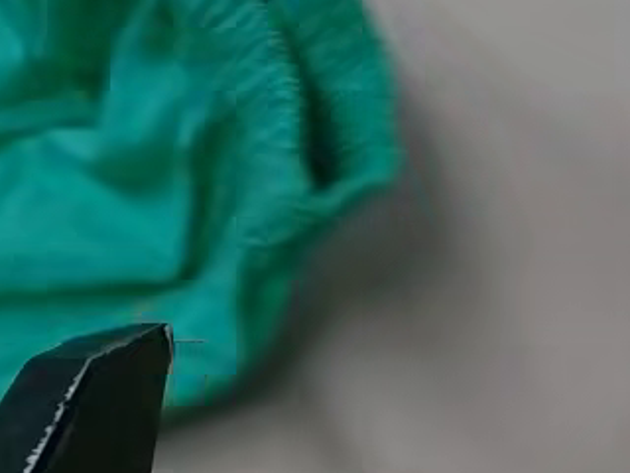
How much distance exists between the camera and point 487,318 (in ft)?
0.51

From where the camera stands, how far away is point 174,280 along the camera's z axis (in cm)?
15.9

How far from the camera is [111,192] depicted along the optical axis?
17.7cm

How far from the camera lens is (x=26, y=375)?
73 mm

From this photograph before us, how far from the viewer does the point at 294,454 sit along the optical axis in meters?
0.15

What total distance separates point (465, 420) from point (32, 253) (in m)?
0.10

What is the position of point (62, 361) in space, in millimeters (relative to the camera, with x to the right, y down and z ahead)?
(-24, 12, 75)

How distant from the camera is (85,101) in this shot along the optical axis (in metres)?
0.20

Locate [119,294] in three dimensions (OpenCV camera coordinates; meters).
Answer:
(-0.041, 0.012, 0.165)

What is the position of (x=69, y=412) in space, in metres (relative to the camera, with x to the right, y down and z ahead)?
(-0.021, 0.015, 0.066)

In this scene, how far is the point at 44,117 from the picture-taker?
19.7 centimetres

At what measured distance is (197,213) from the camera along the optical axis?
163 mm

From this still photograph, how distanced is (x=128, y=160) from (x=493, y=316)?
8.6 cm

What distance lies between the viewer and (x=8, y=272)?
0.17 m
